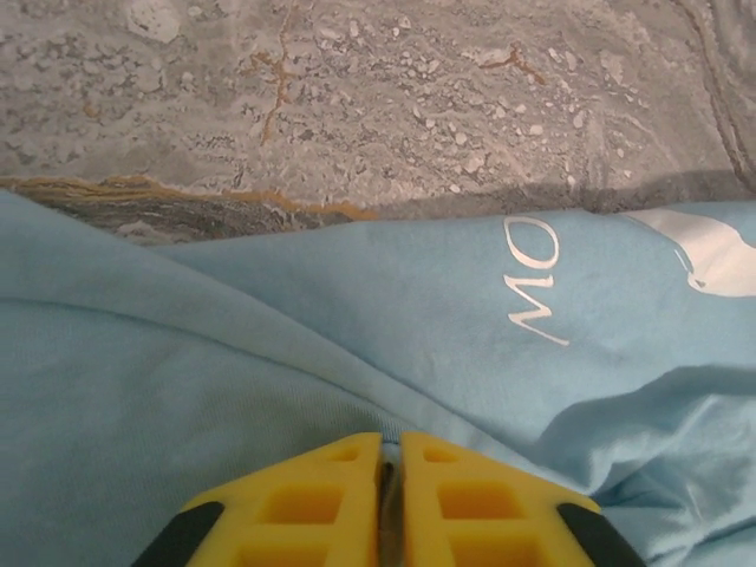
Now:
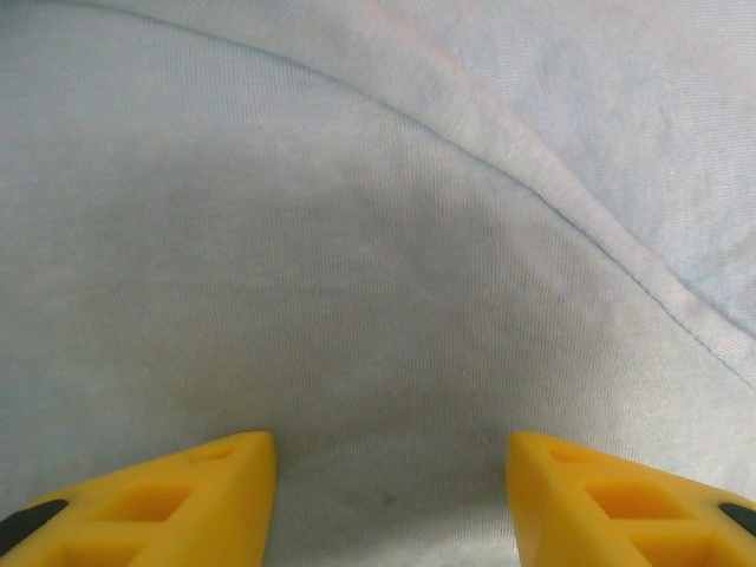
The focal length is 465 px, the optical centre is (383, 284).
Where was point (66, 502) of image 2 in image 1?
on the gripper
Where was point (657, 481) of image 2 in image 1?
on the gripper
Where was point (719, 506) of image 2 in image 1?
on the gripper
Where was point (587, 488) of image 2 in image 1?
on the gripper
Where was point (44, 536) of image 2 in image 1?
on the gripper
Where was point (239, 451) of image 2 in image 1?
on the gripper
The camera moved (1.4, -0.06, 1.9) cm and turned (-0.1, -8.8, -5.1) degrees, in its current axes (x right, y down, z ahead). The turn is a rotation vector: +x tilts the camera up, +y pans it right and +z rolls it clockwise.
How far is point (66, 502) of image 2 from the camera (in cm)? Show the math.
Match in image 1: it moves with the camera, so can't triangulate
Depth by eye ≈ 6.5 cm
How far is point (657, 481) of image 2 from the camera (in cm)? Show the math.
Match in image 1: it moves with the camera, so can't triangulate
Depth by eye ≈ 6.9 cm
